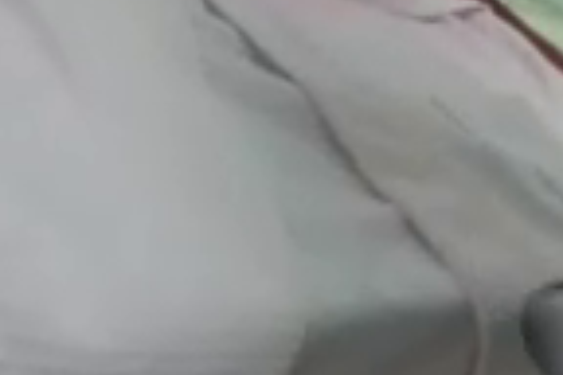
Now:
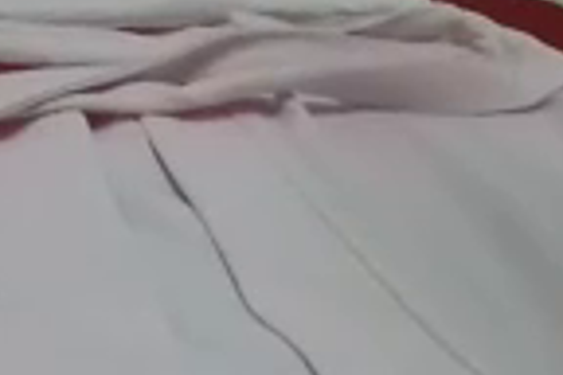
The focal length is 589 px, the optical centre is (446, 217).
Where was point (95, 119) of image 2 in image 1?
out of view
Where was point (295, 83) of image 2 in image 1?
out of view
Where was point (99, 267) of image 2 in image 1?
out of view
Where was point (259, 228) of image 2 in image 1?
out of view
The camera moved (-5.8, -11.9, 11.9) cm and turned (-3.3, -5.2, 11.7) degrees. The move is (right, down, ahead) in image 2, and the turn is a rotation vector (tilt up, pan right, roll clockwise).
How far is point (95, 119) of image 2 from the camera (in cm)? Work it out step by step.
In image 1: out of view, so can't triangulate
Depth ≈ 20.7 cm
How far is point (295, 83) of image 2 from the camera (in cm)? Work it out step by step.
In image 1: out of view, so can't triangulate
Depth ≈ 25.0 cm
